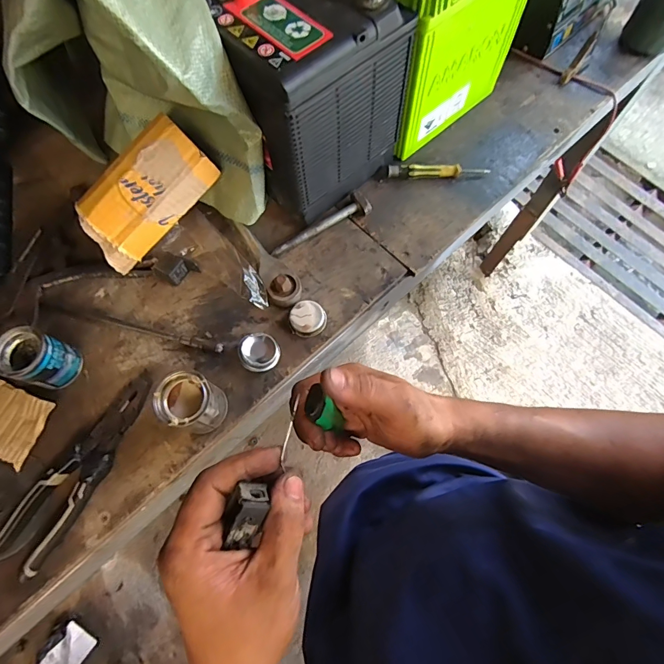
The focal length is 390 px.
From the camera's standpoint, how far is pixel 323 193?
1.579 ft

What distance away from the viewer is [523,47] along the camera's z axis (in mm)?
610

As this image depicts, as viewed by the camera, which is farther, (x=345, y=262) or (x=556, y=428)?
(x=345, y=262)

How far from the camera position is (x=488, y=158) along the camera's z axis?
0.551 metres

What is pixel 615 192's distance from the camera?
148.8 centimetres

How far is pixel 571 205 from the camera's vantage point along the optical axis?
4.802ft

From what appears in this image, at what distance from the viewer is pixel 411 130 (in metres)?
0.510

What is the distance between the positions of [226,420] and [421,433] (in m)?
0.248

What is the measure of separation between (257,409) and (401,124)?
392 mm

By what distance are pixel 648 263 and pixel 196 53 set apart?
1650mm

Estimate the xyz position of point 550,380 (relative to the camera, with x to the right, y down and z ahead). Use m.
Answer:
(0.749, 0.166, 1.346)

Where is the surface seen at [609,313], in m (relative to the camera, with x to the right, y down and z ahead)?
(0.940, -0.063, 1.332)

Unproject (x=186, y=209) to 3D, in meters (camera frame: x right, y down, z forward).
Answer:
(-0.171, -0.144, 0.462)

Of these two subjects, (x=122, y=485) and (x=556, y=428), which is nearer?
(x=556, y=428)

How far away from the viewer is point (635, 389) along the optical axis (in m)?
1.303

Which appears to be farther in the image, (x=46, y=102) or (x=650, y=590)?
(x=46, y=102)

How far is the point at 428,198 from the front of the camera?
1.751ft

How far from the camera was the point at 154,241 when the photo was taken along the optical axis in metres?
0.459

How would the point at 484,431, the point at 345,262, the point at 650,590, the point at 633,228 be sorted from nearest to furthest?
the point at 650,590 < the point at 484,431 < the point at 345,262 < the point at 633,228

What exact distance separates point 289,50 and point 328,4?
0.072 meters

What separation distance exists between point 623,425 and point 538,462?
7.5cm

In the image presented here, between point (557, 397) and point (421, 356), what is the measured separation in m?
0.476

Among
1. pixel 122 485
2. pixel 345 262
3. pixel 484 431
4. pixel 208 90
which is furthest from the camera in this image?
pixel 345 262
